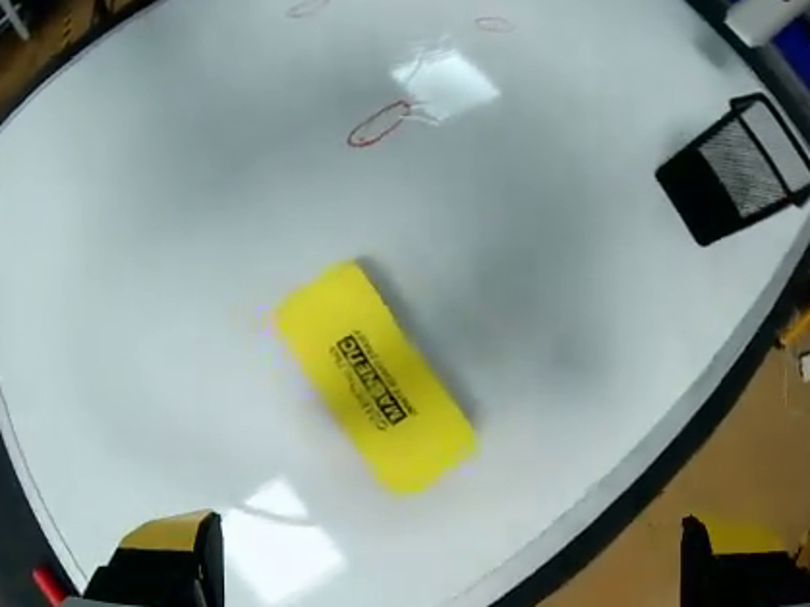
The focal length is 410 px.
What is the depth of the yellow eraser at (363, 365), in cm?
19.1
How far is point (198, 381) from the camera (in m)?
0.19
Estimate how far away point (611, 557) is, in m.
1.02
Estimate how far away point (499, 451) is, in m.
0.21
